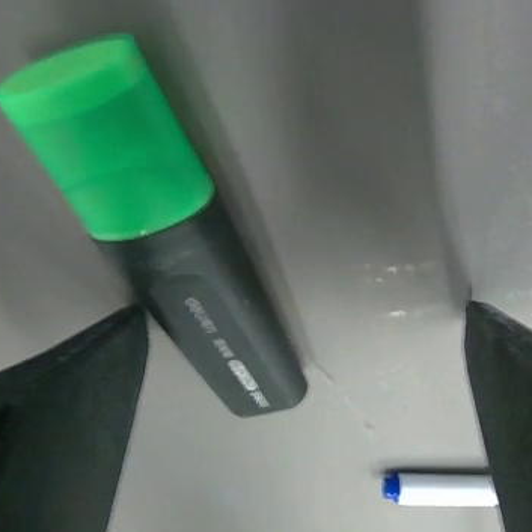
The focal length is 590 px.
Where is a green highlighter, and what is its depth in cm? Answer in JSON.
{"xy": [88, 107], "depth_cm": 9.4}
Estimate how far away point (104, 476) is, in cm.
11.9
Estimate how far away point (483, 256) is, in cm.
13.9
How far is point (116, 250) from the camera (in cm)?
11.5
